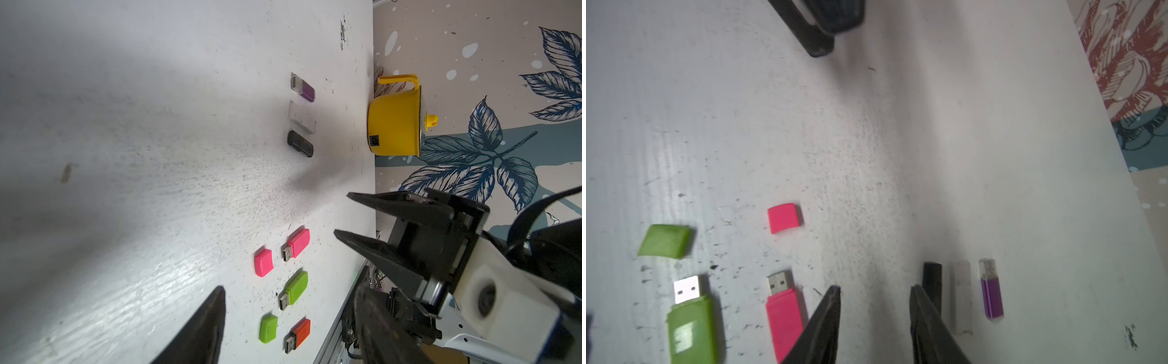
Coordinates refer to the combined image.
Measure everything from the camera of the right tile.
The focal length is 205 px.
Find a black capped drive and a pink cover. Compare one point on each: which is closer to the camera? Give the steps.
Black capped drive: pixel (932, 280), depth ≈ 17.2 cm
Pink cover: pixel (785, 218), depth ≈ 14.3 cm
Depths: 14.3 < 17.2
Closer to the camera: pink cover
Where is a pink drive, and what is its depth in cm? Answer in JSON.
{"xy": [784, 318], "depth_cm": 13.2}
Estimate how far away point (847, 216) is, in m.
0.166
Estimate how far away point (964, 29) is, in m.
0.263
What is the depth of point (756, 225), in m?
0.144
